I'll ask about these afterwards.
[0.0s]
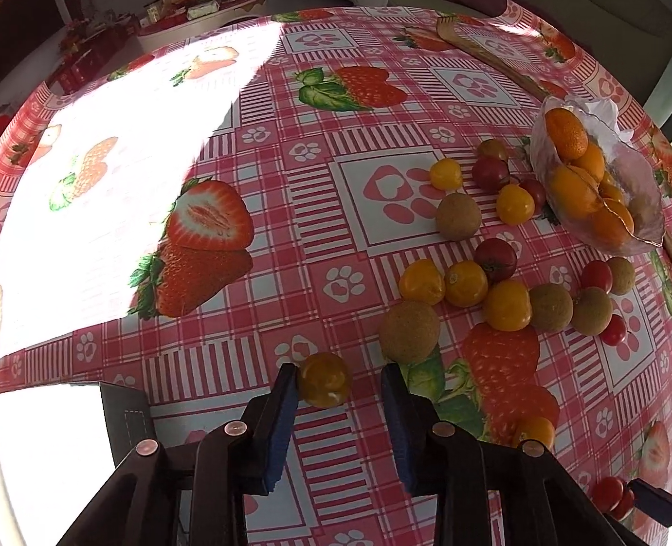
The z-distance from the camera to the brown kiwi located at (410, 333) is 0.113 metres.
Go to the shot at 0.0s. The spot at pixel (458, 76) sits 0.231 metres from the camera.
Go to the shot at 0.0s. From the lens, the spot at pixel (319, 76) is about 0.220 metres away.
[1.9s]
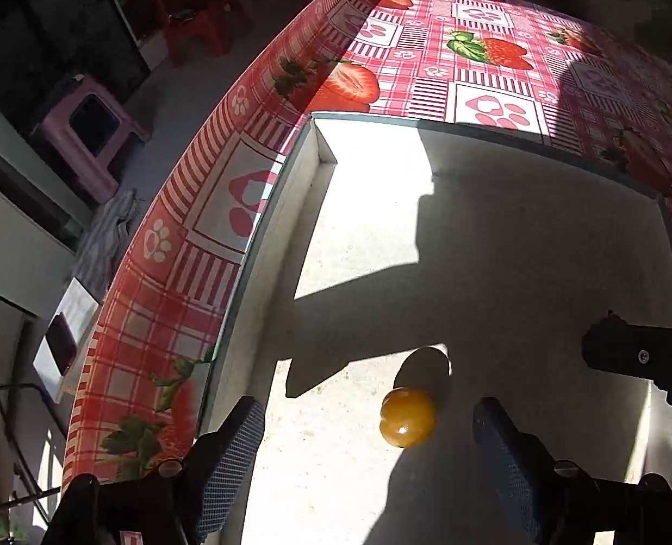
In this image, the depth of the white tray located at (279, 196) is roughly 0.147 metres.
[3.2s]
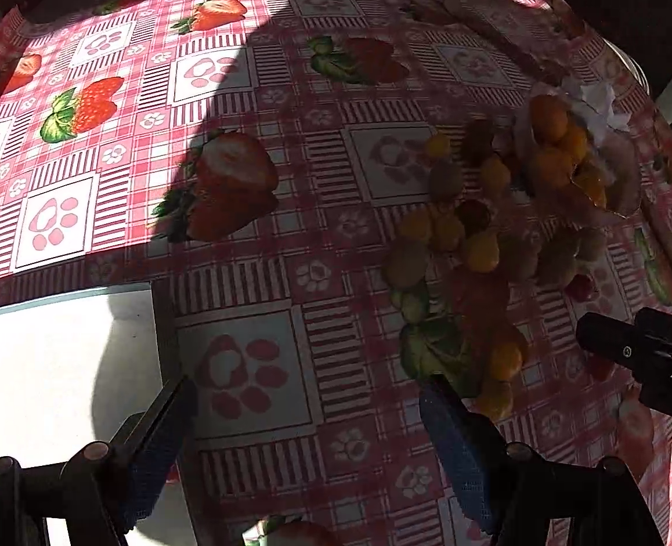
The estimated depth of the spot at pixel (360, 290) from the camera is 0.198 metres.
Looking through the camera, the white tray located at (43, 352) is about 0.157 metres away.
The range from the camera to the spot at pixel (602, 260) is 0.230 metres.
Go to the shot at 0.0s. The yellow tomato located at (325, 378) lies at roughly 0.109 metres from the camera.
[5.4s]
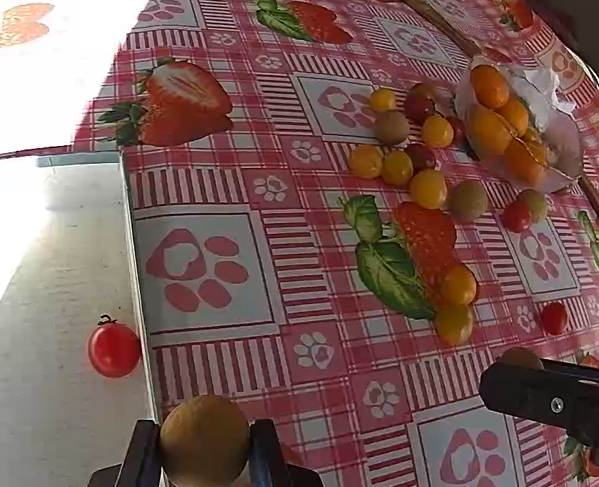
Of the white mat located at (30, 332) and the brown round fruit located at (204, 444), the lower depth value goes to the brown round fruit.
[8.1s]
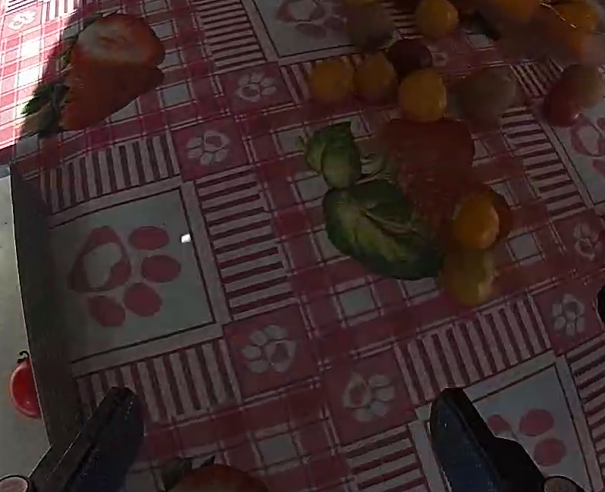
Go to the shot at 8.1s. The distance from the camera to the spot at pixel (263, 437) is 0.158 metres.
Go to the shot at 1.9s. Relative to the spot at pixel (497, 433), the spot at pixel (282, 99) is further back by 0.118 metres.
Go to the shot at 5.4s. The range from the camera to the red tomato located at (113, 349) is 0.155 metres.
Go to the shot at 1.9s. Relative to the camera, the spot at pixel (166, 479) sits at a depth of 0.065 metres.
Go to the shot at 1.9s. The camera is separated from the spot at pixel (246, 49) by 1.450 metres.
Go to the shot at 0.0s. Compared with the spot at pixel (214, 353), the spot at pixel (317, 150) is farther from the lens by 0.051 metres.
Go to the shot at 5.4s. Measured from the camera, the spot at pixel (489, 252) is 0.279 metres away.
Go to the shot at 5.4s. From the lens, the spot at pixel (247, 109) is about 0.274 metres away.
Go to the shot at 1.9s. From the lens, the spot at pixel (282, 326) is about 0.149 metres away.
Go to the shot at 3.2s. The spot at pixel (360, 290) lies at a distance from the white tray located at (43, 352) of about 0.195 metres.
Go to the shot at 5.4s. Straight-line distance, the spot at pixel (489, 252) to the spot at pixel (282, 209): 0.145 metres.
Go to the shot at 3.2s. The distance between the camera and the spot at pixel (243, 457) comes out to 0.158 metres.
